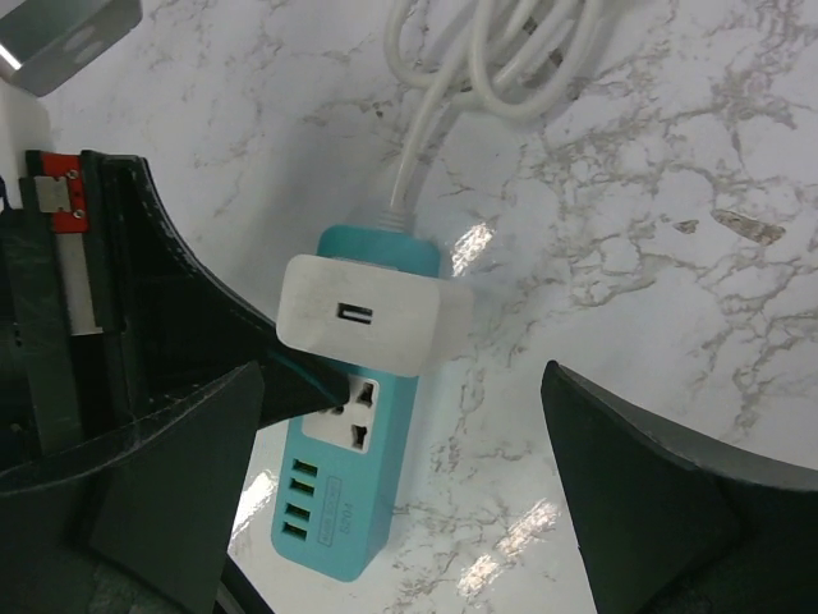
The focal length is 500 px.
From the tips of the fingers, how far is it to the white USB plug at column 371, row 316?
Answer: 2.3 cm
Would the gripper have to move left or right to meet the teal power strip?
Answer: left
